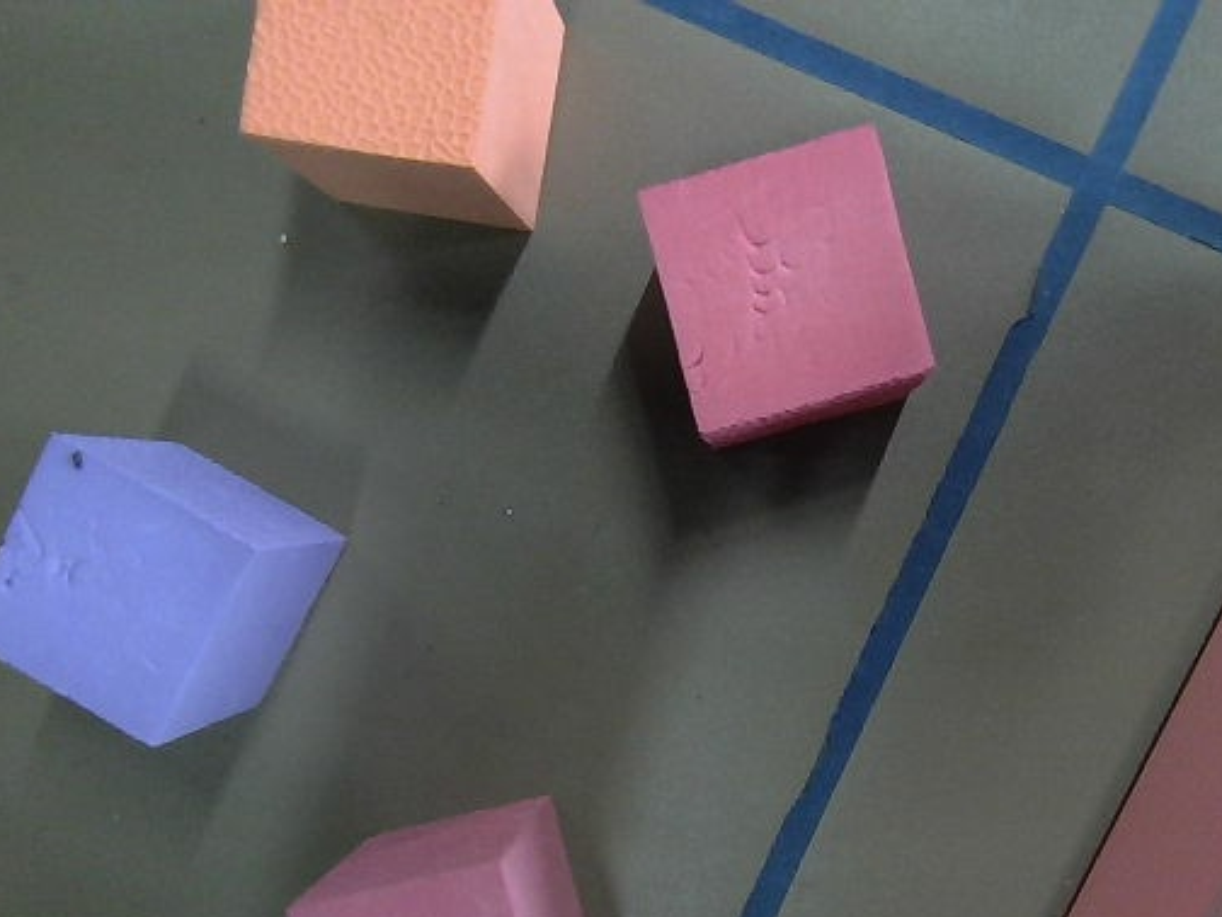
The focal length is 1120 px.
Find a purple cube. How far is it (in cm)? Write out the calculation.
Location: (153, 583)
Endpoints: (15, 514), (282, 658)
Size in pixels = sqrt((282 - 15)^2 + (658 - 514)^2) = 303 px
Physical size: about 7.9 cm
Distance = focal length * physical size / size in pixels = 1120 * 7.9 / 303 = 29.2 cm
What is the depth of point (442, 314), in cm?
33.3
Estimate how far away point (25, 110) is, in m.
0.34
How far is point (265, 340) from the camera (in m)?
0.34
